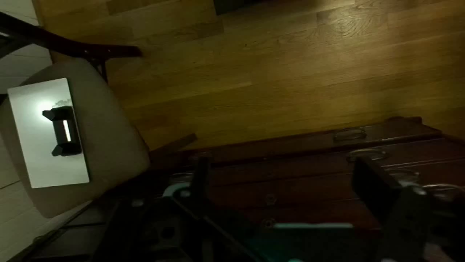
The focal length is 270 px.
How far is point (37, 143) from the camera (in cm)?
77.7
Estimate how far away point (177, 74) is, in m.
1.186
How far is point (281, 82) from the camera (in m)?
1.121
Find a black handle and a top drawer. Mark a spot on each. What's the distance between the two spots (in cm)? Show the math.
Black handle: at (60, 115), depth ≈ 73.2 cm
Top drawer: at (399, 129), depth ≈ 79.3 cm
Difference across the image ≈ 97.0 cm
Depth difference = 79.3 - 73.2 = 6.1 cm
Total distance = √(difference across the image² + depth difference²) = √(97.0² + 6.1²) = 97.2 cm
